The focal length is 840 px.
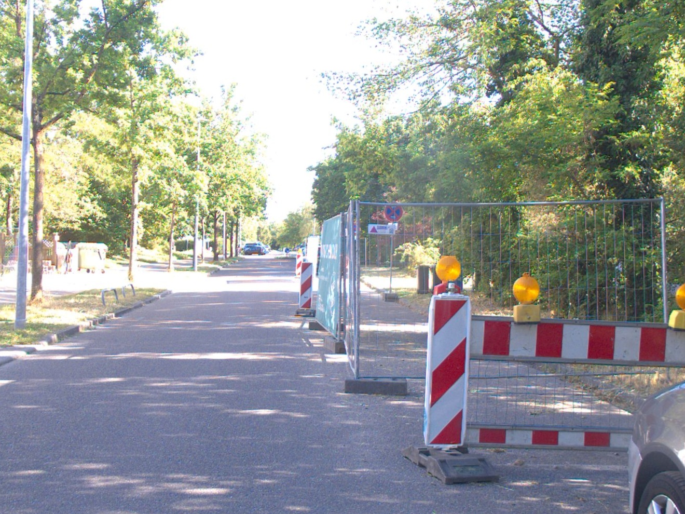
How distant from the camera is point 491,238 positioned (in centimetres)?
2103

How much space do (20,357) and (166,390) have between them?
3.96 m

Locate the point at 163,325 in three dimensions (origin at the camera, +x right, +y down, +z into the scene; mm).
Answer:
(-3613, 1321, 16768)

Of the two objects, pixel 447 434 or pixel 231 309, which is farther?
pixel 231 309

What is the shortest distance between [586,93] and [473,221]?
885 cm

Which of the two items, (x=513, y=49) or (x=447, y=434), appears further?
(x=513, y=49)

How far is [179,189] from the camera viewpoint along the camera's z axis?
4255 centimetres

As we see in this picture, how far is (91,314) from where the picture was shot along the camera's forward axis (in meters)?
18.0

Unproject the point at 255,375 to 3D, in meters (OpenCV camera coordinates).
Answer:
(-1.05, 1.35, 10.07)

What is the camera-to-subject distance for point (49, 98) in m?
21.2

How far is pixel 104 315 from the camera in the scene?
18180 millimetres

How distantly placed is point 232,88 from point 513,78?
6150cm

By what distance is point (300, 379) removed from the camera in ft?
32.0

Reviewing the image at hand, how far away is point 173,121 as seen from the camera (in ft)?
113

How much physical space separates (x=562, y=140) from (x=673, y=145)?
3.17 m

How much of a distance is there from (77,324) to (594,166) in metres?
9.77

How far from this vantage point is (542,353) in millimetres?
6245

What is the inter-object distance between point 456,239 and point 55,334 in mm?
12683

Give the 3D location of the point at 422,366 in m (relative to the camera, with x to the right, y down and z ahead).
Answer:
(1.05, 1.39, 11.22)

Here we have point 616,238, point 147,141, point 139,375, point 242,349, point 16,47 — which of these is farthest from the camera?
point 147,141

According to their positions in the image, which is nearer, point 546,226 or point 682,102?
point 682,102

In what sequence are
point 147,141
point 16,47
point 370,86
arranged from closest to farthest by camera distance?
point 16,47 < point 370,86 < point 147,141

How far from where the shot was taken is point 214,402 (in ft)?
27.4
